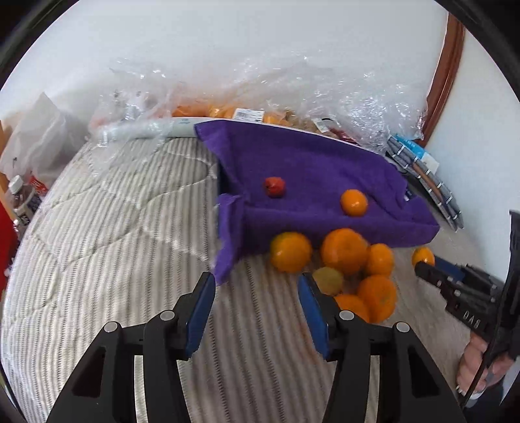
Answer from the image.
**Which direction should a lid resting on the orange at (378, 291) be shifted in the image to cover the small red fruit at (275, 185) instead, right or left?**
left

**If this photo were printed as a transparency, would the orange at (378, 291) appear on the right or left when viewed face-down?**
left

